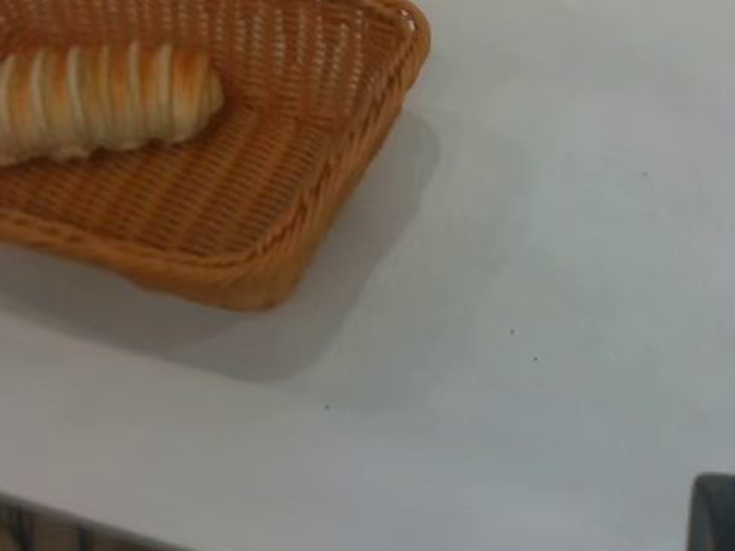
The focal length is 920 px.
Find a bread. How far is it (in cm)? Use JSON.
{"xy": [76, 100], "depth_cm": 47.9}
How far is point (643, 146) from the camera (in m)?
0.55
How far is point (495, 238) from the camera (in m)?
0.51
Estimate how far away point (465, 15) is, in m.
0.60
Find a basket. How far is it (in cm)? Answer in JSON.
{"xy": [217, 220], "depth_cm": 49.3}
